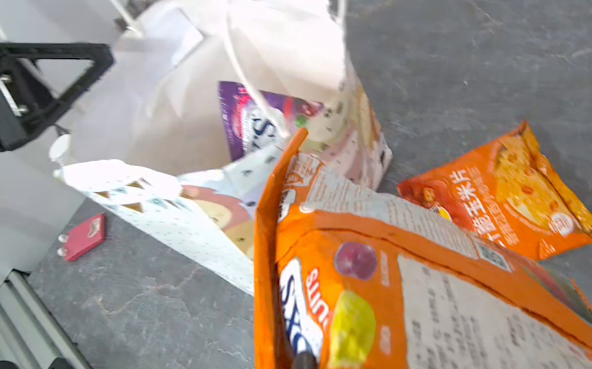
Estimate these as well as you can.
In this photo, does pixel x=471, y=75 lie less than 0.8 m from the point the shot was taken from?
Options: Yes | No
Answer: Yes
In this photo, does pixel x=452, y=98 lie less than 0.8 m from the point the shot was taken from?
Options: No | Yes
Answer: Yes
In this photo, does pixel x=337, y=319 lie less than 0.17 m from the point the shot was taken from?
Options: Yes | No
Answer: Yes
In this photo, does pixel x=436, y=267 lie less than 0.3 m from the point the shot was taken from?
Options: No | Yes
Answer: Yes
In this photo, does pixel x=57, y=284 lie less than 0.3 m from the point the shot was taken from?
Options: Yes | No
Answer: No
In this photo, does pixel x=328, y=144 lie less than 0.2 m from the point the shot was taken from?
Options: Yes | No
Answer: No
